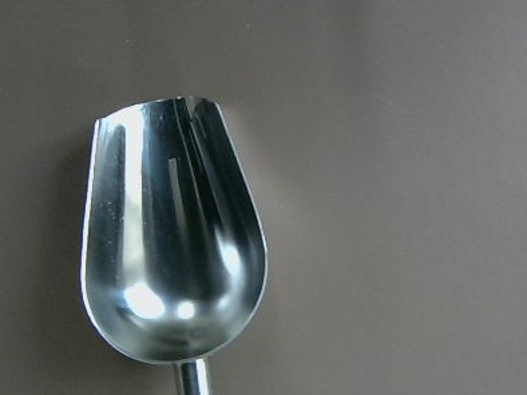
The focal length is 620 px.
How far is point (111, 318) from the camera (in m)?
0.33
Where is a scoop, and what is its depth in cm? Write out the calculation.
Location: (173, 273)
Endpoints: (84, 303), (258, 303)
Apparent size = 258 - 84 = 174 px
Physical size: about 9.1 cm
Depth = focal length * physical size / apparent size = 620 * 9.1 / 174 = 32.4 cm
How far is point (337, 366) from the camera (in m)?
0.36
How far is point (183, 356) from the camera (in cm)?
33.0
